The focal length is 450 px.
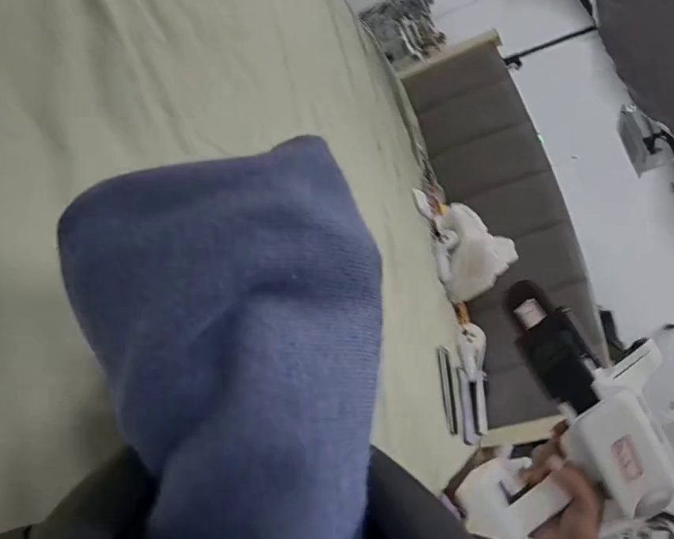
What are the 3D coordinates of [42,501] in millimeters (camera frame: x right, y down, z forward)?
(-105, 93, 129)

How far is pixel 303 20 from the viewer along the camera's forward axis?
625 mm

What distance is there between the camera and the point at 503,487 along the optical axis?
0.377 metres

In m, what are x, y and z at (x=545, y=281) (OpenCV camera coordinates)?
(0.556, 0.042, 1.119)

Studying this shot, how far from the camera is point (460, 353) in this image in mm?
1024

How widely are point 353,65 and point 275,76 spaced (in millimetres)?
456

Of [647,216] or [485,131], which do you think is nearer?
[485,131]

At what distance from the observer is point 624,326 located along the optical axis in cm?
587.2

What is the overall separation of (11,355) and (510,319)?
37.3 cm

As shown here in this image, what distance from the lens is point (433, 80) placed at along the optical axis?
52.87 inches

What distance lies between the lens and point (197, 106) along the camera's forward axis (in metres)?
0.298

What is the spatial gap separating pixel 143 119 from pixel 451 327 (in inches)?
34.37

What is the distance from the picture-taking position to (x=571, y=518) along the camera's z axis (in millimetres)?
321

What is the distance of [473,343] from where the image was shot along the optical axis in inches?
40.39

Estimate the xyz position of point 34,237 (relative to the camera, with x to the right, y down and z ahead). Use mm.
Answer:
(-125, -11, 156)

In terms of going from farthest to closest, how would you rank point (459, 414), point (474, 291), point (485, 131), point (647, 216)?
point (647, 216) → point (485, 131) → point (474, 291) → point (459, 414)

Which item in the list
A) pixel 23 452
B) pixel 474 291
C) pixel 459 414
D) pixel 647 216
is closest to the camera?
pixel 23 452

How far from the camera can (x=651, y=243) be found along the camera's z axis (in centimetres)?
587.3

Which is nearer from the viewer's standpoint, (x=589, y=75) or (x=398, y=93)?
(x=398, y=93)

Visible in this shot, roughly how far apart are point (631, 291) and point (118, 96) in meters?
7.340

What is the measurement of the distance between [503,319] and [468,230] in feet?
0.945

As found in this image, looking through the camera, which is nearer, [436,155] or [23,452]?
[23,452]

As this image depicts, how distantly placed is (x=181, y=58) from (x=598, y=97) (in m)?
8.279
